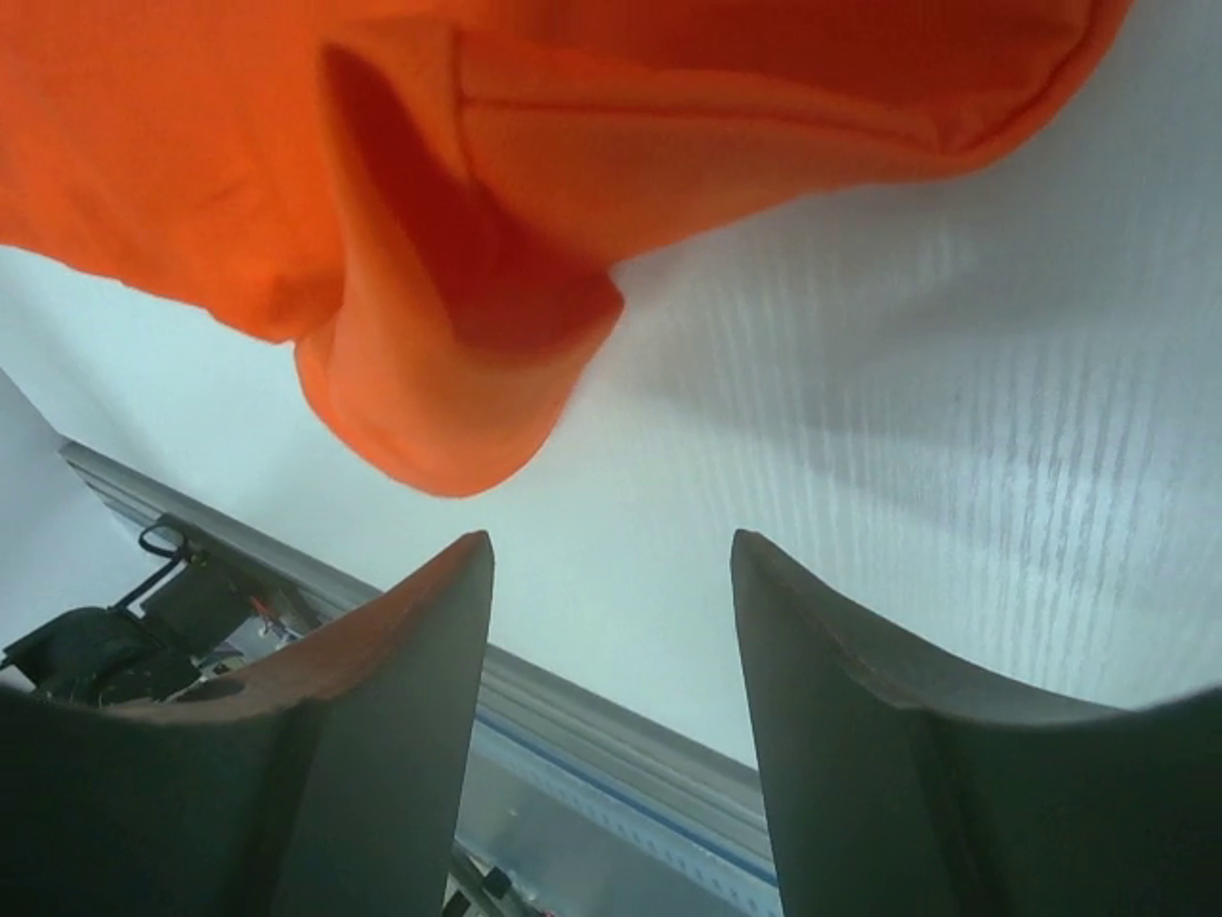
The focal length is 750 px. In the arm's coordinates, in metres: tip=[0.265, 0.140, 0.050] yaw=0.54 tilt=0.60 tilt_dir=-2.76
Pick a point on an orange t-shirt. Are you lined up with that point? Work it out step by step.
Orange t-shirt: at (401, 186)
Spot straight below the gripper: (715, 428)
Error right in the picture ≈ -0.026 m
Error up in the picture ≈ 0.073 m
Picture right, in the arm's axes = (cos(yaw), sin(yaw)) = (cos(0.54), sin(0.54)) = (0.858, 0.514)
Picture up, in the arm's axes = (-sin(yaw), cos(yaw)) = (-0.514, 0.858)
Move = error right * picture right + error up * picture up = -0.026 * (0.858, 0.514) + 0.073 * (-0.514, 0.858) = (-0.060, 0.049) m
New position = tip + move = (0.265, 0.140) + (-0.060, 0.049) = (0.205, 0.189) m
Distance to move = sqrt((-0.060)^2 + 0.049^2) = 0.077 m
Lined up (within 0.02 m)? 0.077 >= 0.02, so no
